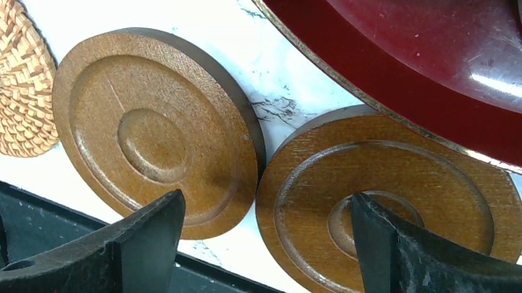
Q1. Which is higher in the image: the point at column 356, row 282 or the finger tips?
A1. The finger tips

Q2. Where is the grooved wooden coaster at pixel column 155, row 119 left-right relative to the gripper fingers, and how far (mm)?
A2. 51 mm left

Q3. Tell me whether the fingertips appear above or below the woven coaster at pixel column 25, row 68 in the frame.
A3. Below

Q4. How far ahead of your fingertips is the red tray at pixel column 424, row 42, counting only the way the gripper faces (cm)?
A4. 2.0 cm

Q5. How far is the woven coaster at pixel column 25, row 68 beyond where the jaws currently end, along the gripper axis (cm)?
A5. 6.0 cm

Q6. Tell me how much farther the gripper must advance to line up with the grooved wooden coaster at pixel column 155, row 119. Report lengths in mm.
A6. 33 mm

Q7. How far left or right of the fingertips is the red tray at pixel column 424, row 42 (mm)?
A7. 53 mm right

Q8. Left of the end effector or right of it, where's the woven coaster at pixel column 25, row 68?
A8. Left

